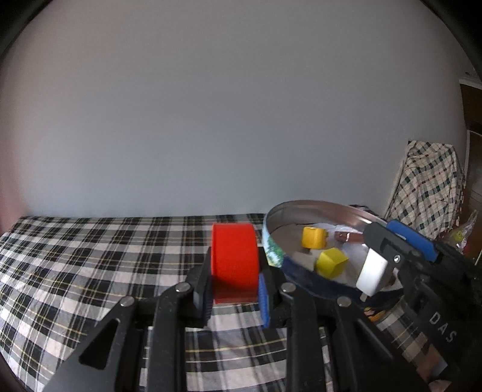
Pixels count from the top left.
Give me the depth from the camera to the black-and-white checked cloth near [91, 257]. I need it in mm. About 219mm.
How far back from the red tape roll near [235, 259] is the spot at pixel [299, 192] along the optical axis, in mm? About 340mm.
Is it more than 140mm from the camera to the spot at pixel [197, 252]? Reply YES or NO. YES
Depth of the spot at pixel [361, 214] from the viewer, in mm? It's 312mm away.
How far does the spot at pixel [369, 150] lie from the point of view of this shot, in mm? I'd say 435mm.
